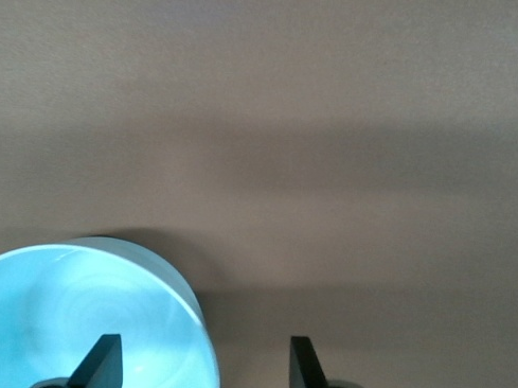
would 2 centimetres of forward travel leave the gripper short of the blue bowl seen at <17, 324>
Yep
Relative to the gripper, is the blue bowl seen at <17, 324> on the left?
Yep
